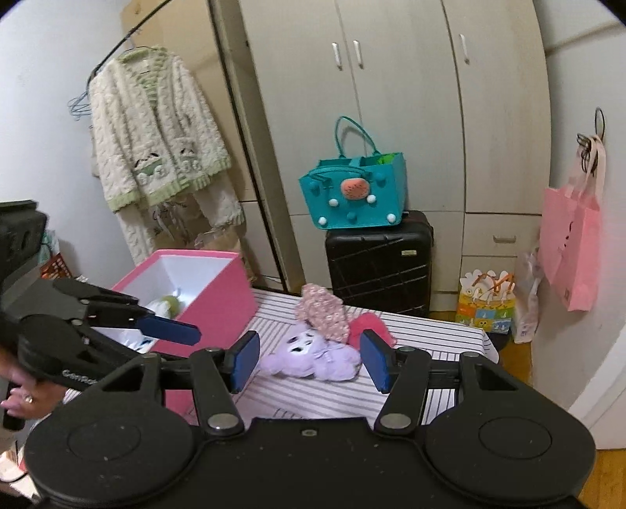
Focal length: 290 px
Q1. What distance separates the point at (157, 190) from the camera?
A1. approx. 93.3 cm

Q2. How far from the camera would you say the point at (294, 365) is?
A2. approx. 31.7 cm

Q3. I need to know: is the point at (387, 372) over 6.7 cm from the camera? Yes or no?
A3. yes

Q4. Checking: how far is the point at (471, 120) from my camera right now?
A4. approx. 73.9 cm

Q5. what depth is the point at (198, 224) at
A5. approx. 145.4 cm

Q6. Please tell me the depth of the point at (400, 298) as seen from the camera.
A6. approx. 95.0 cm

Q7. Please compute the straight-line distance between the point at (400, 298) and the point at (294, 365).
A7. approx. 71.1 cm

Q8. Estimate the camera's range to the point at (176, 425).
A8. approx. 5.6 cm

